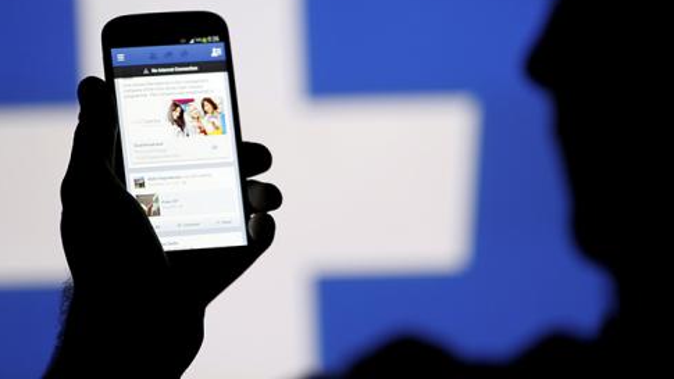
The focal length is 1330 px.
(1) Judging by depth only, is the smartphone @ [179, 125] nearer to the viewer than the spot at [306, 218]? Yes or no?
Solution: Yes
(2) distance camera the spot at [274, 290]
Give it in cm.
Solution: 90.7
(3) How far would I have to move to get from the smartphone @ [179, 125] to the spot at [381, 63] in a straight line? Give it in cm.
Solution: 20.9
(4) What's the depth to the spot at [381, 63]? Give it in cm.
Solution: 89.8
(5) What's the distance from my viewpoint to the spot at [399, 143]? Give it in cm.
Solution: 90.1
